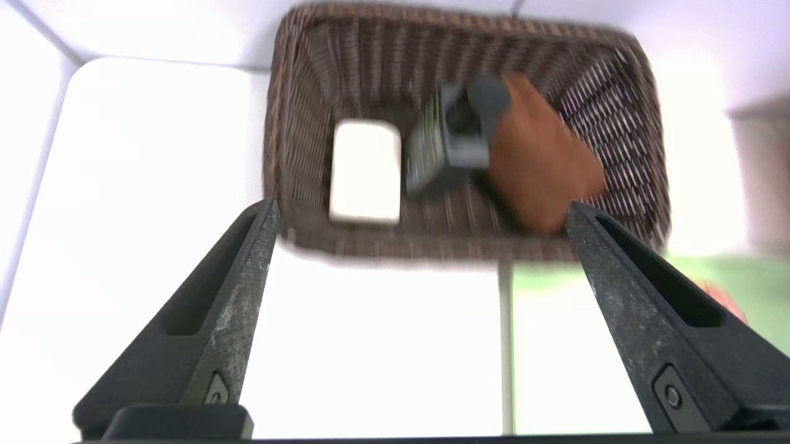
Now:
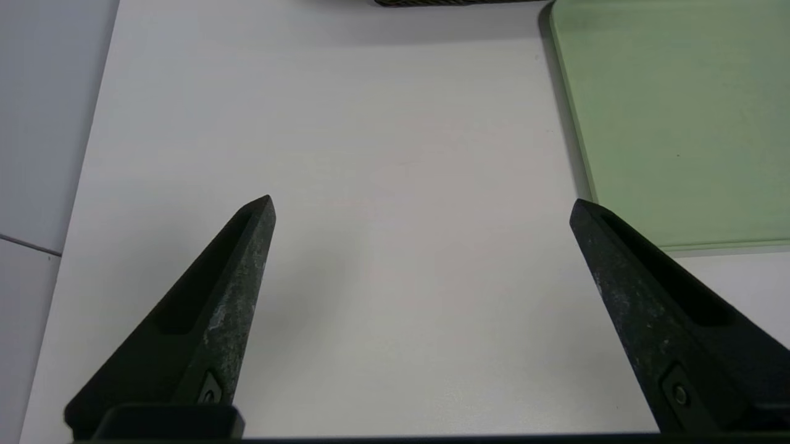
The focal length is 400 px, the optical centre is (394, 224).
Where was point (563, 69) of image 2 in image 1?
[516, 336]
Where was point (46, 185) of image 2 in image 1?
out of view
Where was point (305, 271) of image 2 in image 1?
out of view
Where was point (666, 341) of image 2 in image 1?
on the gripper
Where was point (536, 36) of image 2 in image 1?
[496, 282]
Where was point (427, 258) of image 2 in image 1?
out of view
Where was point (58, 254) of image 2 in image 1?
out of view
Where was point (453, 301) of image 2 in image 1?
out of view
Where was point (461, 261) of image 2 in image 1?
out of view
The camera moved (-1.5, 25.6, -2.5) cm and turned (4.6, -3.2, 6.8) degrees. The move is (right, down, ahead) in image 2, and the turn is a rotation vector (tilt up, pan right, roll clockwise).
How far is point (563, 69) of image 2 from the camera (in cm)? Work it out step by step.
Match in image 1: (516, 336)
Lens distortion: small
Corrected for the turn = (516, 336) rotated by (-4.6, 3.2, -6.8) degrees = (559, 357)
Parallax in y = 357 - 69 = 288 px
Pixels from centre = 357 - 224 = 133 px
Depth = (focal length * move down - pixels from centre * move ahead) / parallax = (400 * 25.6 - 133 * (-2.5)) / 288 = (10240 - (-332.5)) / 288 = 10572.5 / 288 = 36.7 cm
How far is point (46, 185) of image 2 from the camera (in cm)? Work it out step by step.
Match in image 1: out of view, so can't triangulate
Estimated depth ~ 30.1 cm
